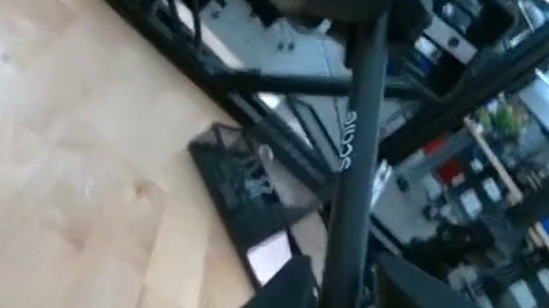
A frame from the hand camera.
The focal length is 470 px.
viewer distance to the spot at (138, 30): 52.6 cm.
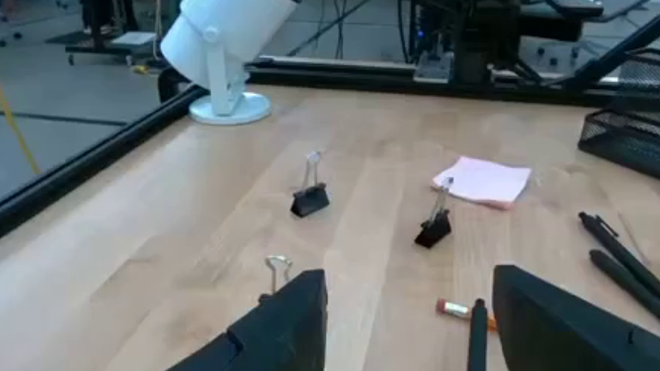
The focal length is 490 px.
viewer distance to the spot at (293, 265): 35.6 cm.
